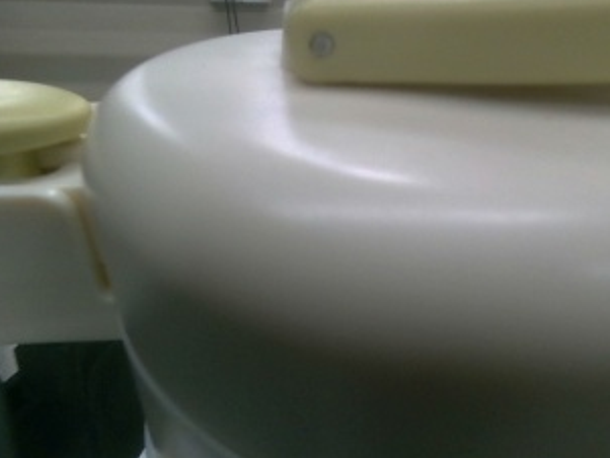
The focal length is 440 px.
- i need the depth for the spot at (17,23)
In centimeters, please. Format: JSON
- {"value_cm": 117.3}
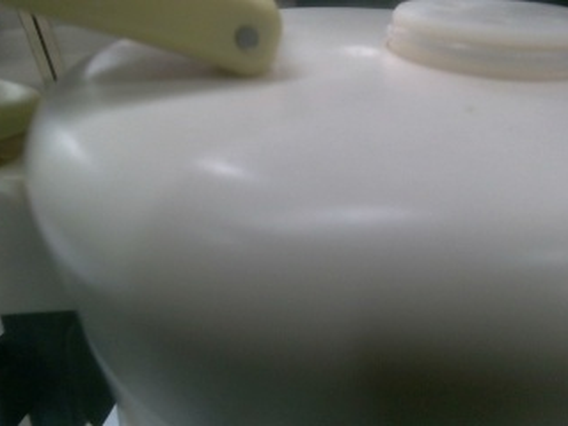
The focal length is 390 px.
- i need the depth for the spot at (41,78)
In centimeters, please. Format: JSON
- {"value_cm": 113.6}
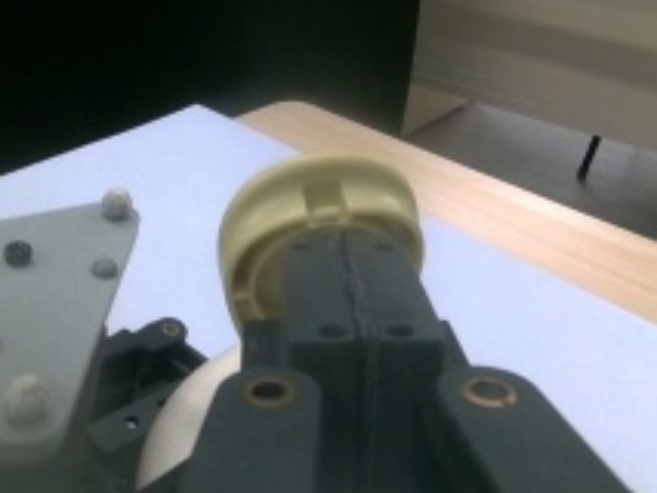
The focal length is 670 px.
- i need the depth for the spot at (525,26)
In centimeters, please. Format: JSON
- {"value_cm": 144.4}
